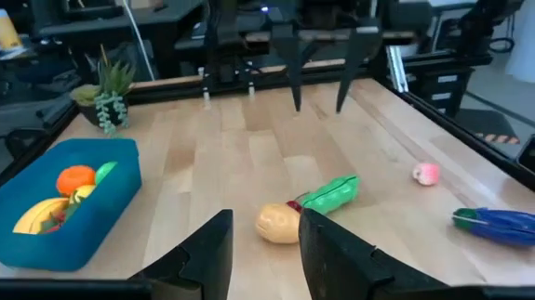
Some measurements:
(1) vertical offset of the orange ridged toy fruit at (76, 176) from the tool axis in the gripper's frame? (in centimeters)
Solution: 9.3 down
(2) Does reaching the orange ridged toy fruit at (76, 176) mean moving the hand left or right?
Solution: left
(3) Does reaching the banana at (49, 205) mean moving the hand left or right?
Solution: left
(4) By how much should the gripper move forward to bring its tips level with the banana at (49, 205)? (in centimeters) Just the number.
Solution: 23.9
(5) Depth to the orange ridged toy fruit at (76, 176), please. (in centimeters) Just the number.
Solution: 41.0
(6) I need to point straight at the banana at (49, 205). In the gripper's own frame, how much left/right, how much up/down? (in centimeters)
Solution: 24.9 left / 11.4 down
